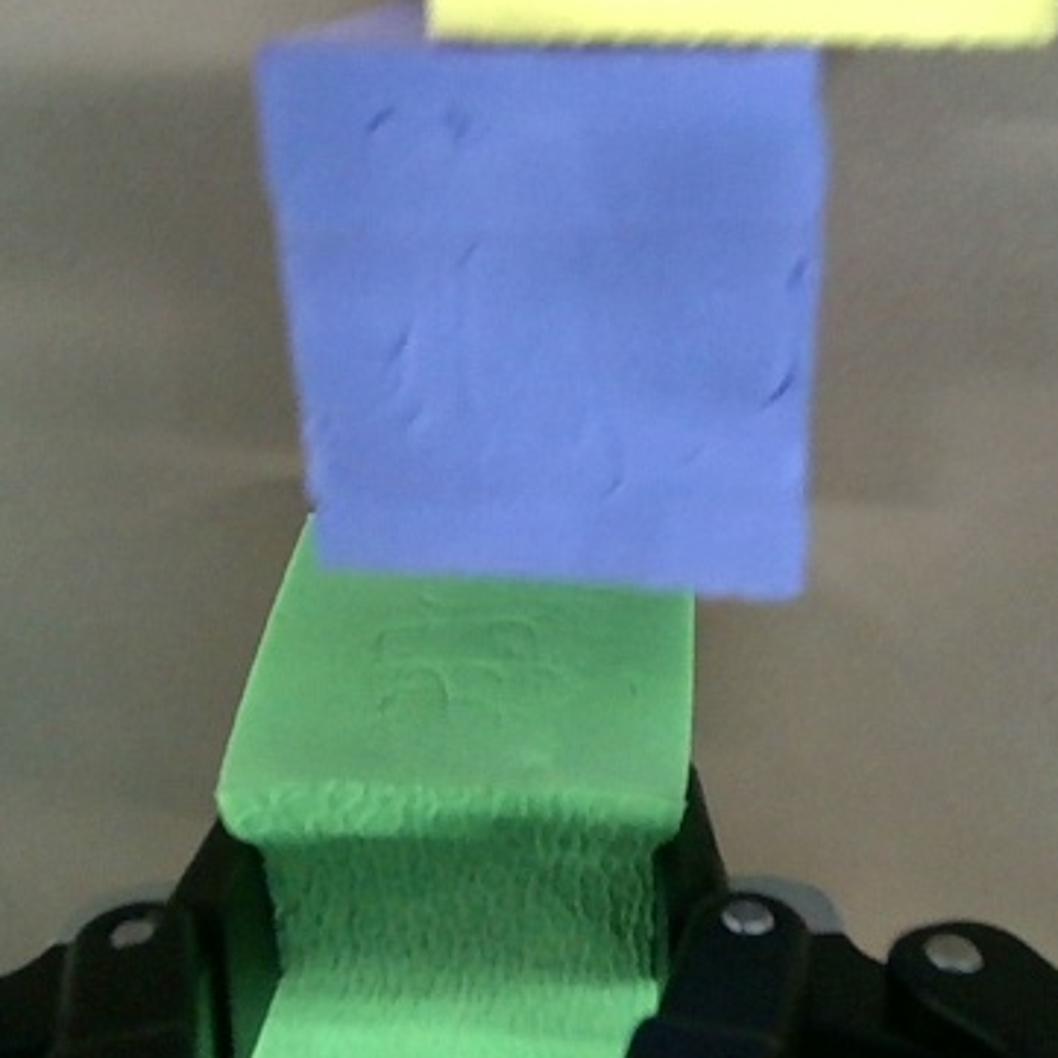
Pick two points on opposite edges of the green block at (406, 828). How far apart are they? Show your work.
True size ~ 4.8 cm
Edge pixels: (221, 805), (648, 858)
Apparent size = sqrt((648 - 221)**2 + (858 - 805)**2) = 430 px
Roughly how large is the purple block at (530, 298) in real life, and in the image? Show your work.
True size ~ 5.6 cm
Edge pixels: (284, 284), (813, 315)
Apparent size = sqrt((813 - 284)**2 + (315 - 284)**2) = 530 px
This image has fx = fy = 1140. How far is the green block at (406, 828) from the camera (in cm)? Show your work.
Depth = focal length * true size / apparent size = 1140 * 4.8 / 430 = 12.7 cm
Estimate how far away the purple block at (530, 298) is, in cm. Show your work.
Depth = focal length * true size / apparent size = 1140 * 5.6 / 530 = 12.0 cm
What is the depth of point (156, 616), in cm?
21.7
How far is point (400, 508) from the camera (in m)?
0.131
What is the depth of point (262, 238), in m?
0.184
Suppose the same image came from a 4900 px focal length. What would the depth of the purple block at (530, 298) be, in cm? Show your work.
Depth = focal length * true size / apparent size = 4900 * 5.6 / 530 = 51.8 cm
